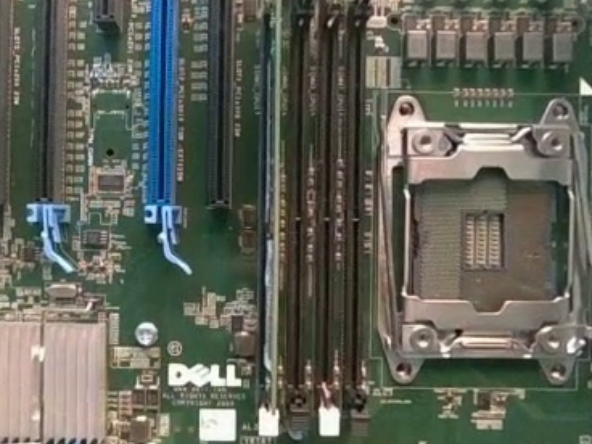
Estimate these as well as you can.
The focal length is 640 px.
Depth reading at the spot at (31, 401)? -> 21.4 centimeters
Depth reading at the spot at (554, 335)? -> 23.6 centimeters
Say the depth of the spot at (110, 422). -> 22.5 centimeters
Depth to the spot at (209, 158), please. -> 22.3 centimeters
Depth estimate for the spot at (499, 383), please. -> 24.0 centimeters
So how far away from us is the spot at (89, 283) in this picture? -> 22.5 centimeters
